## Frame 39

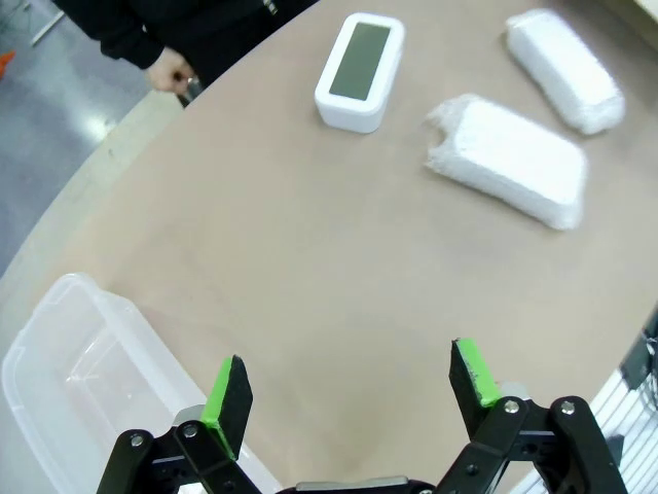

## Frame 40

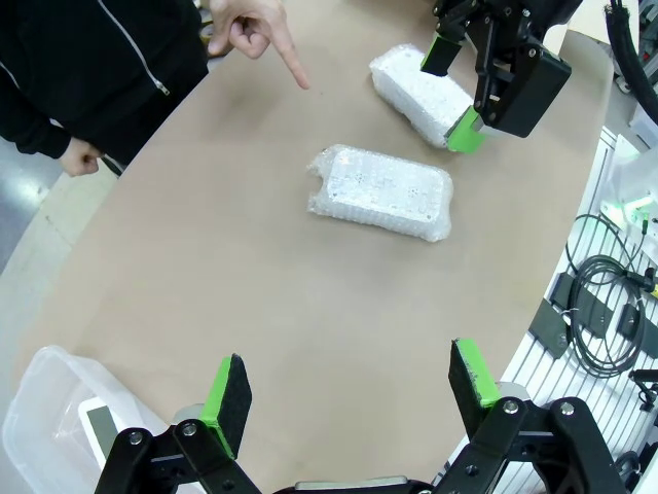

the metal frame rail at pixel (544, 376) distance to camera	562 millimetres.
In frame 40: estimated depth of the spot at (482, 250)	464 millimetres.
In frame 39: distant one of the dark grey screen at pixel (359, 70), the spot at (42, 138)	The spot at (42, 138).
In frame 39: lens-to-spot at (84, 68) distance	1652 millimetres.
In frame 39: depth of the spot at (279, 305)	376 millimetres.
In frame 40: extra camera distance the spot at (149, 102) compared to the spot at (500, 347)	128 millimetres.
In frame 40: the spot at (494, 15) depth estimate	183 millimetres.
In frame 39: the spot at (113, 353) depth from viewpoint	391 millimetres.
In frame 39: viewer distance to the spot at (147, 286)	397 millimetres.
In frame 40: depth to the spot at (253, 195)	481 millimetres.
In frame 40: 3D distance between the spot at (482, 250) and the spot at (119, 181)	525 millimetres.
